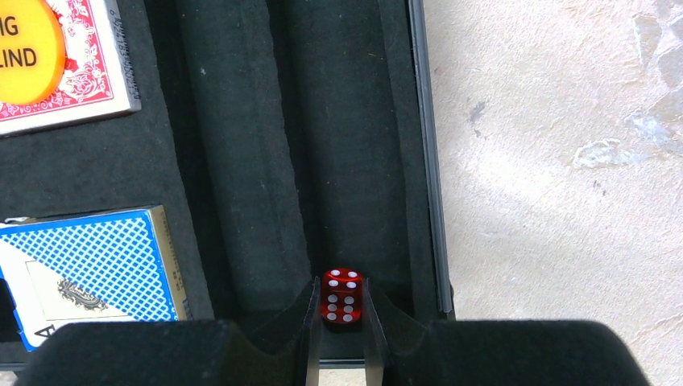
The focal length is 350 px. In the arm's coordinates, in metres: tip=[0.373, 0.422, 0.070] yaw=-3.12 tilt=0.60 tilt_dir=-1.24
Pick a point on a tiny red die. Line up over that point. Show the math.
Tiny red die: at (342, 281)
Going straight down, the gripper lands at: (345, 277)
Error right in the image ≈ 0.000 m
Error up in the image ≈ 0.002 m
Image right, in the arm's axes = (cos(yaw), sin(yaw)) = (cos(-3.12), sin(-3.12)) = (-1.000, -0.022)
Image up, in the arm's axes = (-sin(yaw), cos(yaw)) = (0.022, -1.000)
Move = error right × image right + error up × image up = 0.000 × (-1.000, -0.022) + 0.002 × (0.022, -1.000) = (0.000, -0.002) m
Target = tip + move = (0.373, 0.422) + (0.000, -0.002) = (0.373, 0.420) m
Length of the move = √(0.000² + (-0.002)²) = 0.002 m
Lined up before moving (within 0.02 m)? 0.002 < 0.02, so yes
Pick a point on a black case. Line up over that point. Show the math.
Black case: at (276, 142)
Going straight down, the gripper lands at: (345, 277)
Error right in the image ≈ -0.028 m
Error up in the image ≈ 0.058 m
Image right, in the arm's axes = (cos(yaw), sin(yaw)) = (cos(-3.12), sin(-3.12)) = (-1.000, -0.022)
Image up, in the arm's axes = (-sin(yaw), cos(yaw)) = (0.022, -1.000)
Move = error right × image right + error up × image up = -0.028 × (-1.000, -0.022) + 0.058 × (0.022, -1.000) = (0.029, -0.057) m
Target = tip + move = (0.373, 0.422) + (0.029, -0.057) = (0.402, 0.365) m
Length of the move = √(0.029² + (-0.057)²) = 0.064 m
Lined up before moving (within 0.02 m)? 0.064 ≥ 0.02, so no
